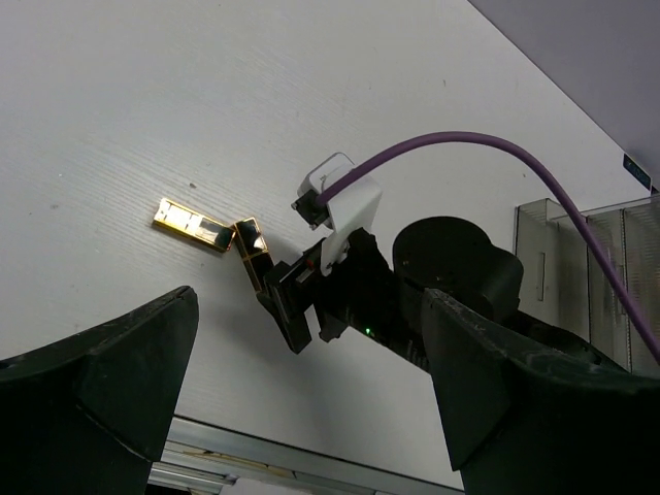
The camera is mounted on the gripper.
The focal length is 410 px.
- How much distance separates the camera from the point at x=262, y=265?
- 40.8 cm
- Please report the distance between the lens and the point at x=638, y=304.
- 53.8 cm
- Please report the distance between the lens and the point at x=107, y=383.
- 8.9 cm
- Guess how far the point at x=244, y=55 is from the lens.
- 44.7 cm
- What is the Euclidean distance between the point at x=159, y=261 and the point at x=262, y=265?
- 9.8 cm
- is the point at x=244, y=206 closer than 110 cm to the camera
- yep
